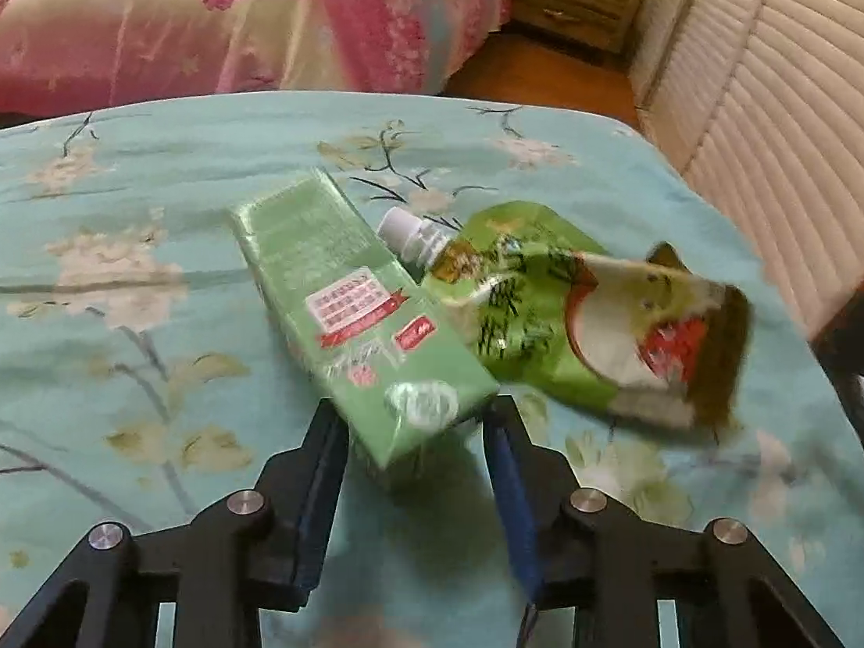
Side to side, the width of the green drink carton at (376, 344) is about 3.6 centimeters.
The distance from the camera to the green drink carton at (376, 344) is 11.6 centimeters.
